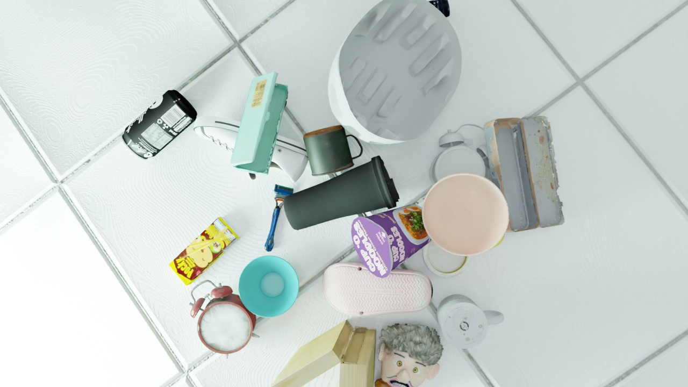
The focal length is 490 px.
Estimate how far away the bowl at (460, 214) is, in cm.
89.9
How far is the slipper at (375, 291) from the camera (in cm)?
97.4
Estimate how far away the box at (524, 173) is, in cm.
93.9
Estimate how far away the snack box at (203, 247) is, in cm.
103.0
